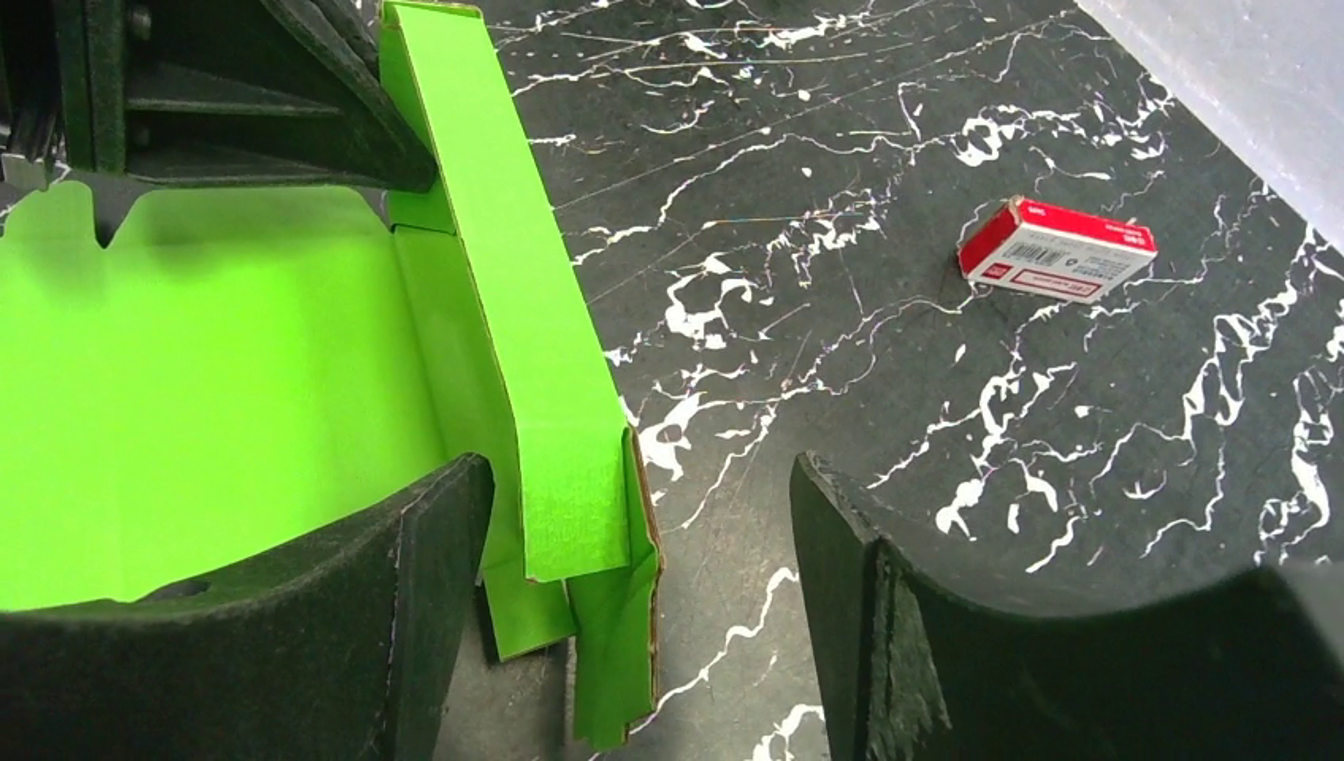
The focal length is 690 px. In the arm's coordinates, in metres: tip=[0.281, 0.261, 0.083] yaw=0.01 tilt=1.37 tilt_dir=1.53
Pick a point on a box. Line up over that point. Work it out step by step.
Box: at (1056, 252)
Going straight down, the gripper lands at: (637, 468)
Gap right in the image ≈ 0.186 m
Gap up in the image ≈ 0.127 m
Image right, in the arm's axes = (cos(yaw), sin(yaw)) = (cos(0.01), sin(0.01)) = (1.000, 0.010)
Image up, in the arm's axes = (-sin(yaw), cos(yaw)) = (-0.010, 1.000)
Move = gap right × image right + gap up × image up = 0.186 × (1.000, 0.010) + 0.127 × (-0.010, 1.000) = (0.185, 0.129) m
Target = tip + move = (0.281, 0.261) + (0.185, 0.129) = (0.466, 0.390) m
Length of the move = √(0.185² + 0.129²) = 0.226 m
Lined up before moving (within 0.02 m)? 0.226 ≥ 0.02, so no
